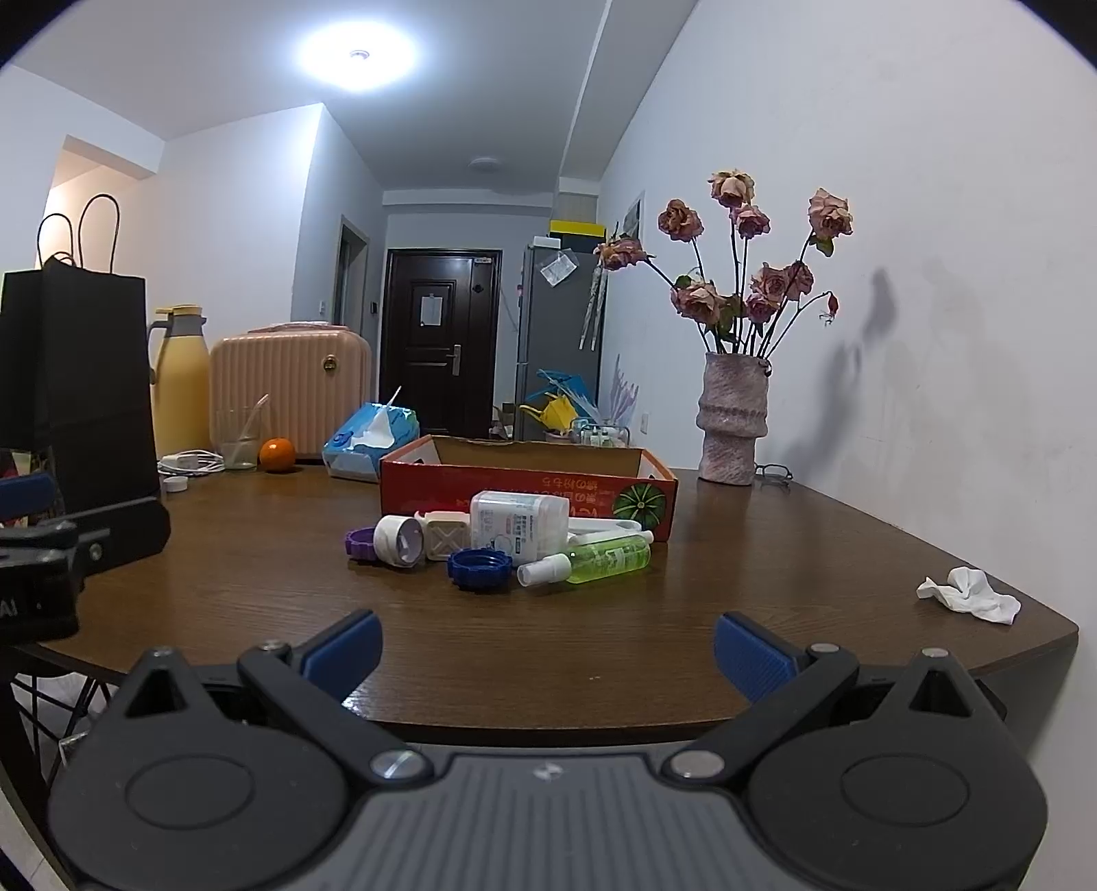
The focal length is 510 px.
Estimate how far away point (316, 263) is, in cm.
296.8
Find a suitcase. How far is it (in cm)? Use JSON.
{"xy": [314, 369], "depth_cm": 80.5}
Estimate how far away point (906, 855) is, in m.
0.033
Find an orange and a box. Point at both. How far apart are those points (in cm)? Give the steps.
Orange: at (275, 456), depth ≈ 75.5 cm
Box: at (436, 471), depth ≈ 54.6 cm
Gap in the image plane ≈ 33.1 cm
Depth gap = 75.5 - 54.6 = 20.9 cm
Straight-line distance = sqrt(gap in the image plane^2 + depth gap^2) = sqrt(33.1^2 + 20.9^2) = 39.1 cm
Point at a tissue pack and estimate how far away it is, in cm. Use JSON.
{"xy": [375, 428], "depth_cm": 75.0}
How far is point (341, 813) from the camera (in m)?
0.044
